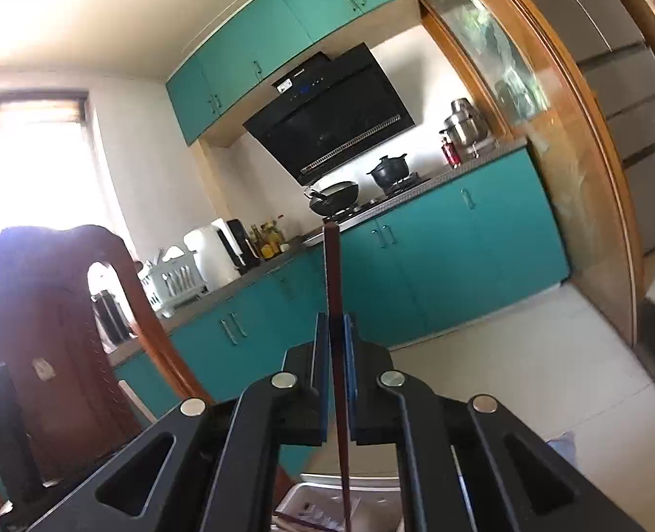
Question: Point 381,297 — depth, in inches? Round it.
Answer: 63 inches

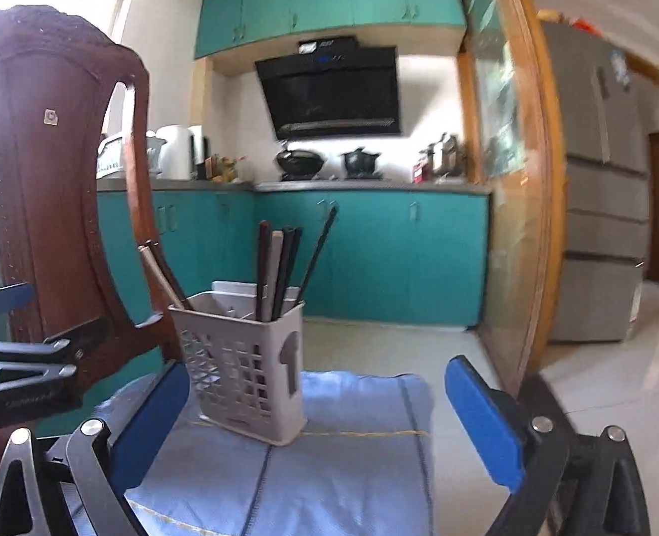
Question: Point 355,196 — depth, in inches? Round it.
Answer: 63 inches

